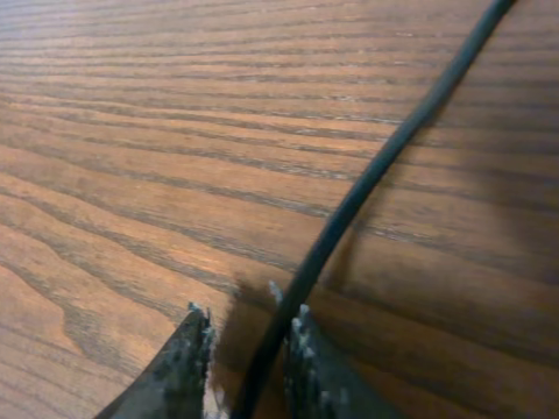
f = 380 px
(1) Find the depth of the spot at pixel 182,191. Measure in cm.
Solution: The depth is 12.8 cm.
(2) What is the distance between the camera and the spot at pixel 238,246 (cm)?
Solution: Maybe 11.5 cm.
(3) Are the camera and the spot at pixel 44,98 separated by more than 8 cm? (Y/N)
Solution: Y
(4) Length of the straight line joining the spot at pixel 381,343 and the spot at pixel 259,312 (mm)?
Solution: 33 mm
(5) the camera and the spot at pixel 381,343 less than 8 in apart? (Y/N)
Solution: Y
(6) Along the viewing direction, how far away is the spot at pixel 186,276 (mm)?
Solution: The camera is 116 mm from the spot at pixel 186,276.
